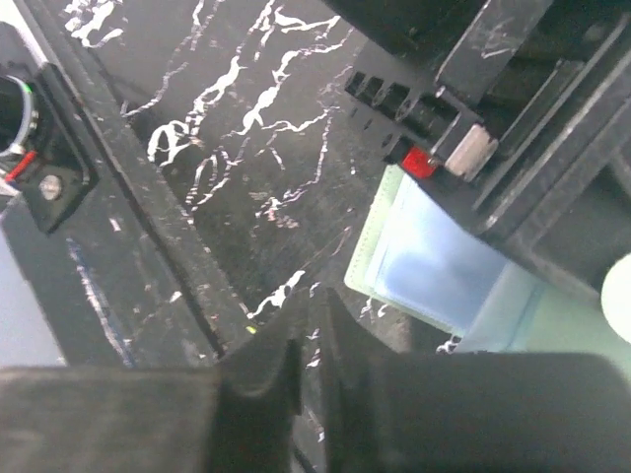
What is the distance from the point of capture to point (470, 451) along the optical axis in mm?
29

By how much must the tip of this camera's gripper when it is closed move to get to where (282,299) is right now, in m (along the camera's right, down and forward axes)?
(-0.018, 0.015, 0.094)

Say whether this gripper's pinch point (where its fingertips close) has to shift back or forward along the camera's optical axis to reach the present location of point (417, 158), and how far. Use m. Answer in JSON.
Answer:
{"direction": "back", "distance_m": 0.053}

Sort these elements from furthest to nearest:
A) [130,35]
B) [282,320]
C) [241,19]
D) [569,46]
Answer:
[130,35] > [241,19] > [282,320] > [569,46]

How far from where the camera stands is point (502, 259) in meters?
0.192

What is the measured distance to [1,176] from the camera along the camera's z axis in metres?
0.368

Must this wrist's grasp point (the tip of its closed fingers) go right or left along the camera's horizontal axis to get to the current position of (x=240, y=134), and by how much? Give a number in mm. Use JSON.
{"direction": "left", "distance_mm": 45}

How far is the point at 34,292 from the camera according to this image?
0.342 metres

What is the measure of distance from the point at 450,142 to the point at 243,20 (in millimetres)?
233

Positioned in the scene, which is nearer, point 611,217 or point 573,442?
point 573,442

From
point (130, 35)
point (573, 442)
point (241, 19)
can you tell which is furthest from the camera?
point (130, 35)

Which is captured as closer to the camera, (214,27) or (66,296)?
(214,27)

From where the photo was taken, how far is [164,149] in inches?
11.40

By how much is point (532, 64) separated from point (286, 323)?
0.077 metres

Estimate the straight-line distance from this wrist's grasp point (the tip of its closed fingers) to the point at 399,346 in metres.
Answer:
0.084

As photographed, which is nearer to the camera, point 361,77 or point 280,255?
point 361,77

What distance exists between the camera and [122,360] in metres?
0.294

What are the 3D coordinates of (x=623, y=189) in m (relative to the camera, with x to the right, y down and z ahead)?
(0.063, -0.010, 0.086)

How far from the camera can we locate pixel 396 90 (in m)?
0.096

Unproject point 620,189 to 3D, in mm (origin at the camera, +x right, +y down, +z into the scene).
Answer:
(63, -10, 87)

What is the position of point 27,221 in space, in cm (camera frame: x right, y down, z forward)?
(-23.8, -1.3, 35.1)

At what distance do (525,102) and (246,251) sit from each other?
0.197 meters

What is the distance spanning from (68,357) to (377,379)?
1.151ft

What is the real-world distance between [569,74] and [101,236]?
316 mm

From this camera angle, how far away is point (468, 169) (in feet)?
0.259

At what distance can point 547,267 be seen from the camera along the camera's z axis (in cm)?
8.3
